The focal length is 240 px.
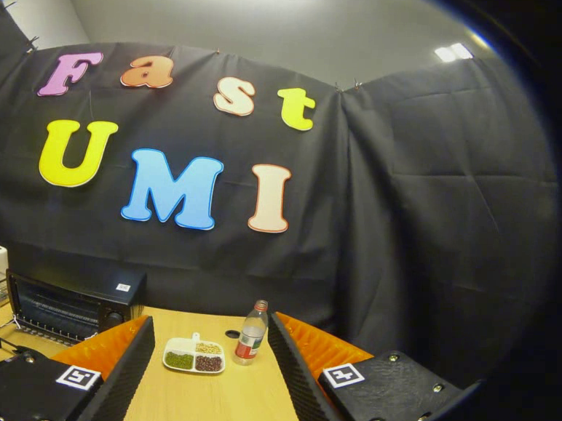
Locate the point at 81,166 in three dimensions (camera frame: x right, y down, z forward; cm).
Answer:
(-66.8, -19.0, 58.2)

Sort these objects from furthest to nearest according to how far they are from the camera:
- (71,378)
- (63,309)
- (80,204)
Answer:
1. (80,204)
2. (63,309)
3. (71,378)

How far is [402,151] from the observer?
766 millimetres

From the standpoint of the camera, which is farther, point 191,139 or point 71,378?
point 191,139

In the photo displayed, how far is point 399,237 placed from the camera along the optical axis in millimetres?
727

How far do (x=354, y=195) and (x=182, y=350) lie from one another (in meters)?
0.826

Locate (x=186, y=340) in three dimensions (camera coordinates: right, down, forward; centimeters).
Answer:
(-22.5, 39.7, 49.8)

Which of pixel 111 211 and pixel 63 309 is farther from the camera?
pixel 111 211

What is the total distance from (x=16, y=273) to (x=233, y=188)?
0.729 meters

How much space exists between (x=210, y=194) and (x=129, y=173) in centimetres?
29.2

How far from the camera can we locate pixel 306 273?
2.925ft

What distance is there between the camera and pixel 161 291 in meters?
0.678

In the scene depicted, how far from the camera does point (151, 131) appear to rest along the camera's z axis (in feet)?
2.266

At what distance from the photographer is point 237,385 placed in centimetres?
38.2

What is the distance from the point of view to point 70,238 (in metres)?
0.557

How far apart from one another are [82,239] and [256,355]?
2.335 feet

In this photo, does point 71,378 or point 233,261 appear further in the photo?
point 233,261

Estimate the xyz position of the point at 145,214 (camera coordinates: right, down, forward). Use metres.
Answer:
(-0.439, 0.011, 0.673)

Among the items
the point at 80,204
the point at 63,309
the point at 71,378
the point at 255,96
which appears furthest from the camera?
the point at 255,96

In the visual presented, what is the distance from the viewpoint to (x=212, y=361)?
17.29 inches

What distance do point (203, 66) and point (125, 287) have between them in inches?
38.45

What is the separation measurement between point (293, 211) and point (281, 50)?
0.958m

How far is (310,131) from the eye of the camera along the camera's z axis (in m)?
0.949
